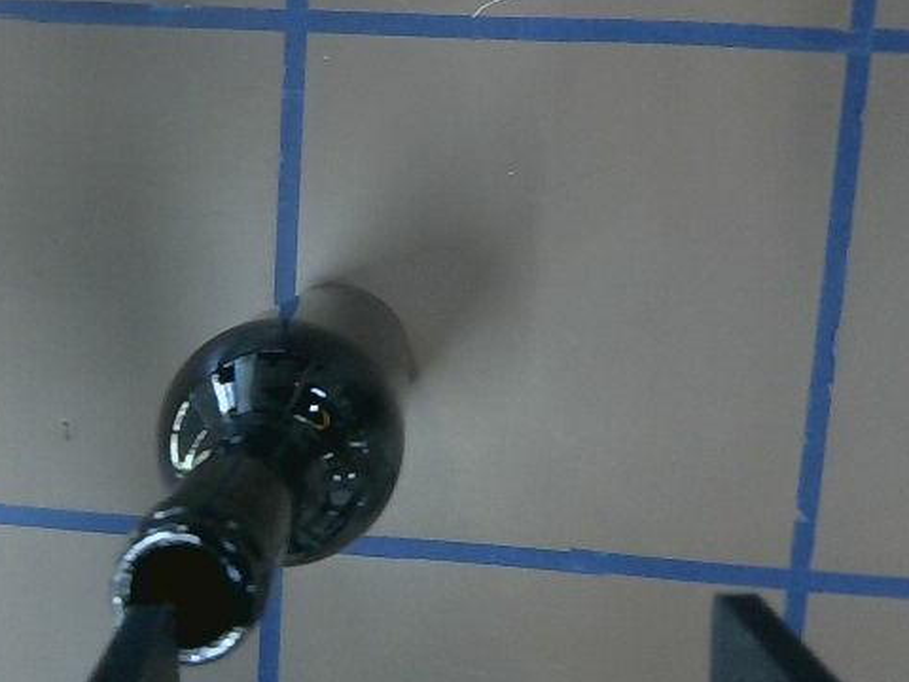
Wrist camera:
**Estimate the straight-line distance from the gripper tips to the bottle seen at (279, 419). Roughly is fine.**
3 inches.

